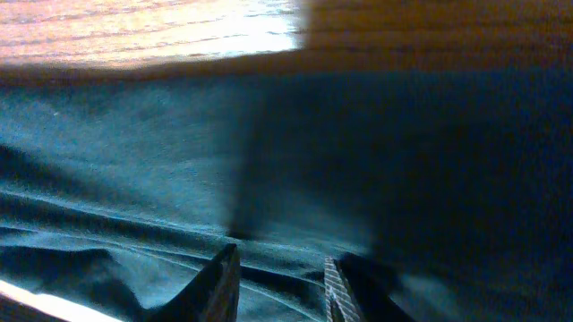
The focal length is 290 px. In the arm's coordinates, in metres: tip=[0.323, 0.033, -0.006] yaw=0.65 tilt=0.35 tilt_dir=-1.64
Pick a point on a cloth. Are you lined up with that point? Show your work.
Cloth: pixel (397, 168)
Spot straight below the gripper: (285, 259)
Gap right in the image ≈ 0.024 m
Gap up in the image ≈ 0.045 m
Image right, in the arm's axes = (cos(yaw), sin(yaw)) = (cos(0.65), sin(0.65)) = (0.796, 0.605)
Image up, in the arm's axes = (-sin(yaw), cos(yaw)) = (-0.605, 0.796)
Move = gap right * image right + gap up * image up = 0.024 * (0.796, 0.605) + 0.045 * (-0.605, 0.796) = (-0.008, 0.050) m
New position = tip + move = (0.323, 0.033) + (-0.008, 0.050) = (0.315, 0.083) m
Length of the move = sqrt((-0.008)^2 + 0.050^2) = 0.051 m
Lined up (within 0.02 m)? 0.051 >= 0.02, so no
